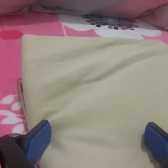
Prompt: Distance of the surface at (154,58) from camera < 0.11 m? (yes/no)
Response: No.

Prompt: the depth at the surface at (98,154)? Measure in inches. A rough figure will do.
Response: The depth is 5 in.

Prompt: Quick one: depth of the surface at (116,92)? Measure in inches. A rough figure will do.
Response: About 7 in.

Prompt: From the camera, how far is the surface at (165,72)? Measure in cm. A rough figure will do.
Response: I'd estimate 23 cm.

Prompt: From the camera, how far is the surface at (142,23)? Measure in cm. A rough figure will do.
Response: It's roughly 50 cm from the lens.

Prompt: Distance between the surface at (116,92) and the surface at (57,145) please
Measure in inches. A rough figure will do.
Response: ~3 in

